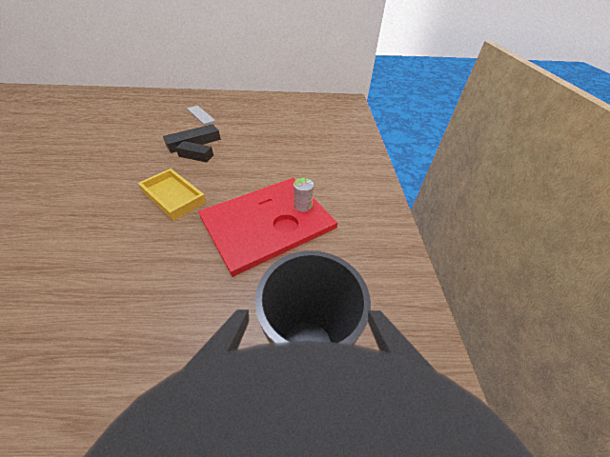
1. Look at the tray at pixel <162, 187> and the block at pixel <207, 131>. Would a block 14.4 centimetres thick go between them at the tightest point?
No.
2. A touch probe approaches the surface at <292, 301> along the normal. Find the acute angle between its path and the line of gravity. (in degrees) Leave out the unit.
81
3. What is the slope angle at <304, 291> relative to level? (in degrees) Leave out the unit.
81
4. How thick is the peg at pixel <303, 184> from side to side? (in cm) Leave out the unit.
2.9
